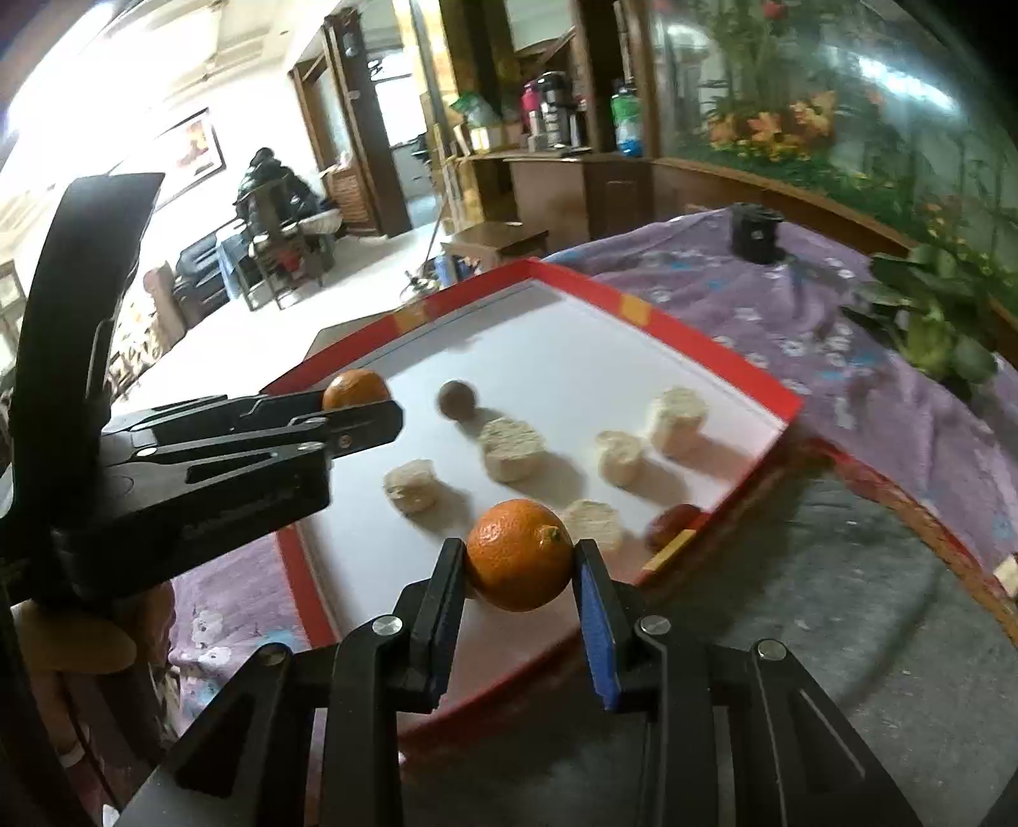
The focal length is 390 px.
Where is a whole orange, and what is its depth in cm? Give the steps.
Position in the image: (517, 546)
Endpoints: (519, 499), (519, 611)
Size in the image = 611 - 499 = 112 px
Physical size ≈ 3.3 cm
Distance from the camera = focal length × physical size / size in the image = 390 × 3.3 / 112 = 11.5 cm
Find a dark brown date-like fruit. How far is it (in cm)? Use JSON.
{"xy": [669, 523], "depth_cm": 15.6}
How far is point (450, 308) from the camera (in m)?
0.312
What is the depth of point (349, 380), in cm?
16.1
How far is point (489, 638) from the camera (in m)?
0.147
